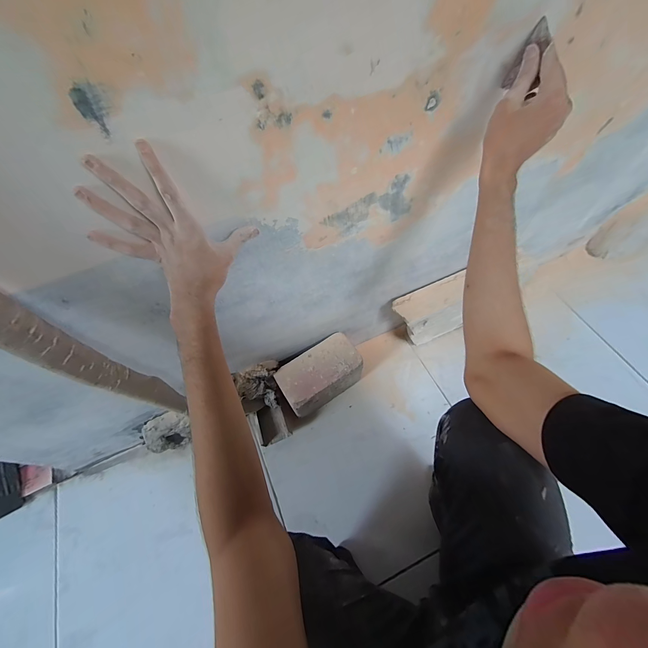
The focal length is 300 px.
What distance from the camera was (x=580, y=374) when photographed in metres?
0.805

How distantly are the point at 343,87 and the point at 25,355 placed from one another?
462mm

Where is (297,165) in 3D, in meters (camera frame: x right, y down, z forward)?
(-0.033, -0.195, 0.368)

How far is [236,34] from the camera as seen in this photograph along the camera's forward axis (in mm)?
253

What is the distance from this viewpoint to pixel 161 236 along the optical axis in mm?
345

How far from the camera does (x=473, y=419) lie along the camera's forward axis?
14.79 inches

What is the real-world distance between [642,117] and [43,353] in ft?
3.523

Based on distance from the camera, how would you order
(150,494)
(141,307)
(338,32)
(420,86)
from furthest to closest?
1. (150,494)
2. (141,307)
3. (420,86)
4. (338,32)

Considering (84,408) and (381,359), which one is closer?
(84,408)

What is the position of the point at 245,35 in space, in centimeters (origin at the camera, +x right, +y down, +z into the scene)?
(-6.7, -24.6, 25.5)

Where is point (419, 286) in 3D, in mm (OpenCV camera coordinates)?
(230, -91, 722)

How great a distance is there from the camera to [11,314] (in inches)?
12.68

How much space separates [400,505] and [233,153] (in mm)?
735

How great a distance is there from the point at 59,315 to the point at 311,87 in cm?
41.2

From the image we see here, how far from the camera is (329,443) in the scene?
2.466ft

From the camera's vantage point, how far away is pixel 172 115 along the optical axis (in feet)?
0.907

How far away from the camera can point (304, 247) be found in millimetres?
475

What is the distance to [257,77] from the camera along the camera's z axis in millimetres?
280

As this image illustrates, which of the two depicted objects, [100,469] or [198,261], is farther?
[100,469]

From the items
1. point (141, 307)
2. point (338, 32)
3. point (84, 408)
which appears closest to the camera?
point (338, 32)

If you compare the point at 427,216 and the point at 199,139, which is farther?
the point at 427,216

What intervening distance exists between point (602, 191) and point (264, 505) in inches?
41.43

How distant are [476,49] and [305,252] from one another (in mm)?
321
